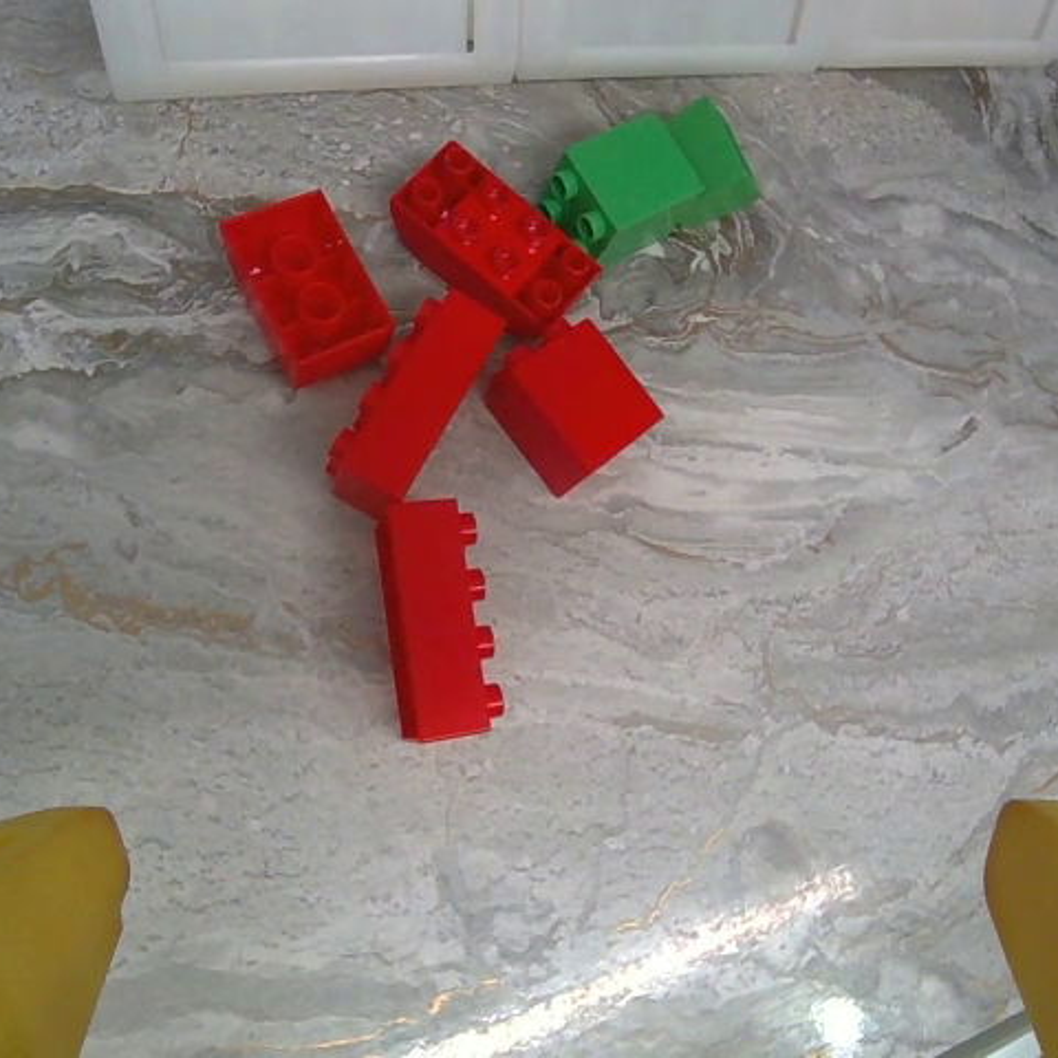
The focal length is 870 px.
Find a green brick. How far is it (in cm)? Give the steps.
Pixel: (620, 192)
Edges: (562, 227), (682, 153)
Apparent size = sqrt((682 - 562)^2 + (227 - 153)^2) = 141 px
Real size: about 4.6 cm
Depth = focal length * real size / apparent size = 870 * 4.6 / 141 = 28.4 cm
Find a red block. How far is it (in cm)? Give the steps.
Pixel: (316, 303)
Edges: (265, 208), (351, 369)
Apparent size = sqrt((351 - 265)^2 + (369 - 208)^2) = 183 px
Real size: about 5.1 cm
Depth = focal length * real size / apparent size = 870 * 5.1 / 183 = 24.2 cm
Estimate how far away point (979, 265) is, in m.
0.35
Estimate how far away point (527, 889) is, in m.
0.25
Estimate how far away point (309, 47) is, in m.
0.25
